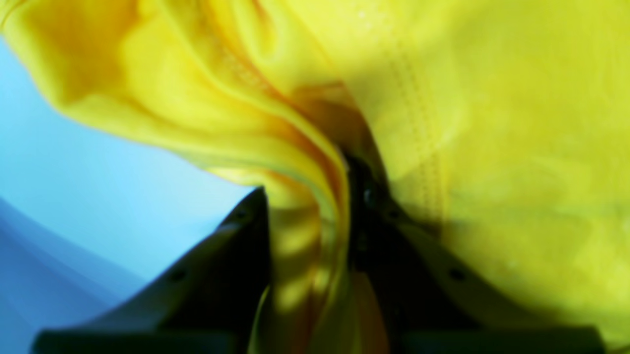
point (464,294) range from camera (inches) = 2.2
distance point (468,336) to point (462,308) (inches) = 0.5
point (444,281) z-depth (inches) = 2.3
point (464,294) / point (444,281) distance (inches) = 0.2
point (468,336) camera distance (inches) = 1.6
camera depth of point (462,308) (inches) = 2.0
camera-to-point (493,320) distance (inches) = 1.9
